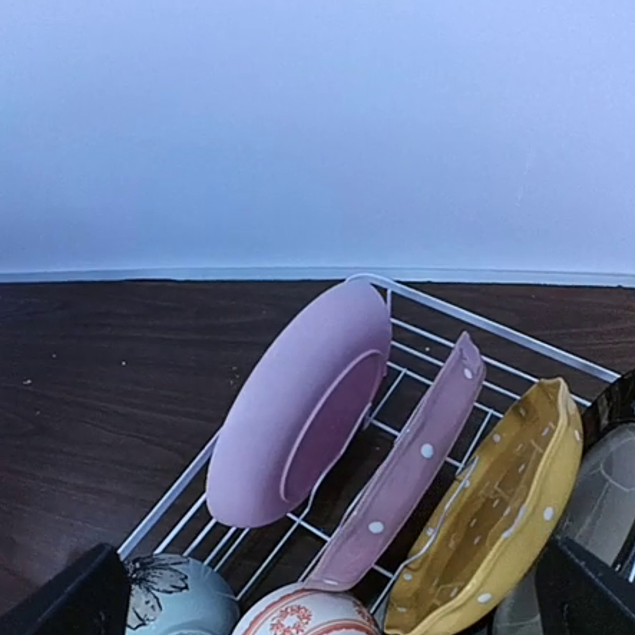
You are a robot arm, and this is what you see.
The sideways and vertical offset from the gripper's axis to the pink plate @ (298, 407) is 17 millimeters left and 63 millimeters down.
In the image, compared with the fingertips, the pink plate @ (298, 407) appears higher.
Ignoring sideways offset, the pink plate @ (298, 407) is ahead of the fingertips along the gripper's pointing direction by 158 millimeters.
